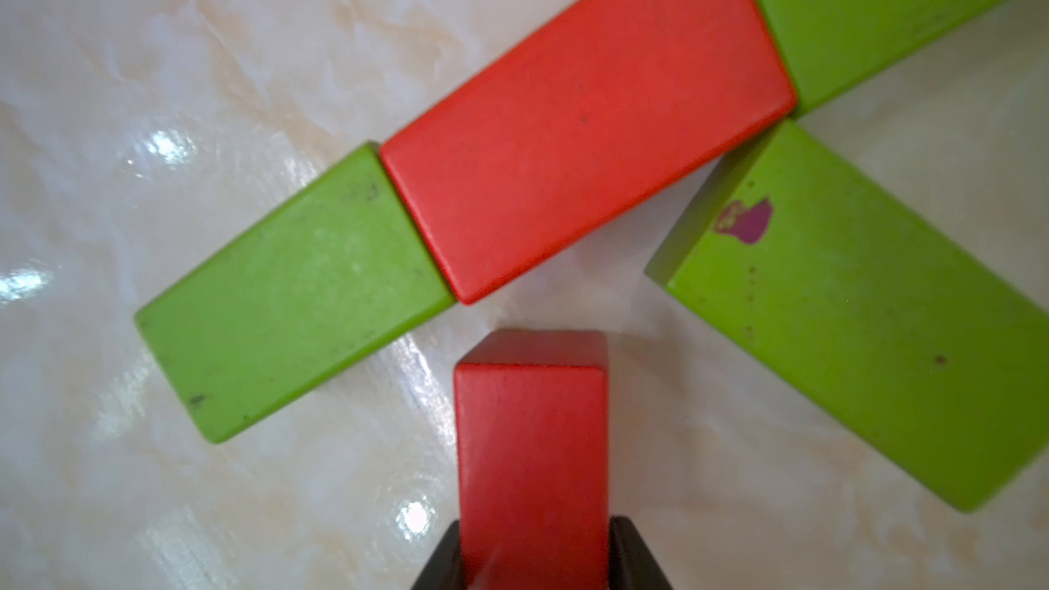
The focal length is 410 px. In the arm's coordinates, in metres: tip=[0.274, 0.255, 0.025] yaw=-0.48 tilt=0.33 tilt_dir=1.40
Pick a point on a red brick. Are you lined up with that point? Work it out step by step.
Red brick: pixel (533, 464)
Where the gripper would land: (537, 544)
Gap right in the image ~ 0.000 m
Gap up in the image ~ 0.027 m
Image right, in the arm's axes = (cos(yaw), sin(yaw)) = (cos(-0.48), sin(-0.48)) = (0.887, -0.462)
Image up, in the arm's axes = (-sin(yaw), cos(yaw)) = (0.462, 0.887)
Move = gap right * image right + gap up * image up = 0.000 * (0.887, -0.462) + 0.027 * (0.462, 0.887) = (0.012, 0.024) m
New position = tip + move = (0.274, 0.255) + (0.012, 0.024) = (0.286, 0.279) m
Length of the move = sqrt(0.012**2 + 0.024**2) = 0.027 m
Lined up (within 0.02 m)? 0.027 >= 0.02, so no
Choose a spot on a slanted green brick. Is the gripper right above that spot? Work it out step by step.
Slanted green brick: pixel (880, 317)
Where the gripper would land: (537, 544)
Gap right in the image ~ 0.055 m
Gap up in the image ~ 0.055 m
Image right, in the arm's axes = (cos(yaw), sin(yaw)) = (cos(-0.48), sin(-0.48)) = (0.887, -0.462)
Image up, in the arm's axes = (-sin(yaw), cos(yaw)) = (0.462, 0.887)
Move = gap right * image right + gap up * image up = 0.055 * (0.887, -0.462) + 0.055 * (0.462, 0.887) = (0.074, 0.023) m
New position = tip + move = (0.274, 0.255) + (0.074, 0.023) = (0.348, 0.278) m
Length of the move = sqrt(0.074**2 + 0.023**2) = 0.077 m
Lined up (within 0.02 m)? 0.077 >= 0.02, so no
